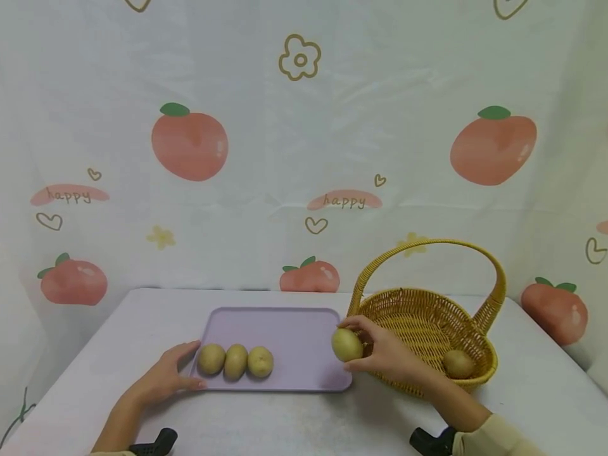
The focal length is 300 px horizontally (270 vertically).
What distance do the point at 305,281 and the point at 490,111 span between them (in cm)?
55.9

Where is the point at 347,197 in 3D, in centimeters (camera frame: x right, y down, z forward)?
(9.5, -7.4, 65.6)

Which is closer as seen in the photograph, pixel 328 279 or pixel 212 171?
pixel 212 171

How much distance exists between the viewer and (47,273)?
2.273 feet

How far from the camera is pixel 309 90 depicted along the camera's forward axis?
0.550 m

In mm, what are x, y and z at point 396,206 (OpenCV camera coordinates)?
(205, -54, 674)

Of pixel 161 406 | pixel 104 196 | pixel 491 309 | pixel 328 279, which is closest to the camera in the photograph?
pixel 161 406

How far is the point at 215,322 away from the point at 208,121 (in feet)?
1.546

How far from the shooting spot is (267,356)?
0.548 m

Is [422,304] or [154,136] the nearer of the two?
[154,136]

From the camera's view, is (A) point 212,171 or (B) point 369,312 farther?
(B) point 369,312

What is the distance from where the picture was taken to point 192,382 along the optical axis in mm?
492

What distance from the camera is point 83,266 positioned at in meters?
0.707

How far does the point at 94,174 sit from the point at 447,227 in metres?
0.793

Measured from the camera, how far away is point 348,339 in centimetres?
47.4

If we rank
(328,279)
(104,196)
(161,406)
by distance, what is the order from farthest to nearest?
(328,279) > (104,196) > (161,406)

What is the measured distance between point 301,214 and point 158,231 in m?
0.343

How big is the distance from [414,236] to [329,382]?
0.405 metres

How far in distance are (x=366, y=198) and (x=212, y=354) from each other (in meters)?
0.471

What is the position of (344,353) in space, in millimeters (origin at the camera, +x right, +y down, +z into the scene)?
(62, 219, 468)

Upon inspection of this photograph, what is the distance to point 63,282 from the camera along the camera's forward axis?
2.339ft

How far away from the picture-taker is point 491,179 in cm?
63.2

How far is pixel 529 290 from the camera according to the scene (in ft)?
2.491
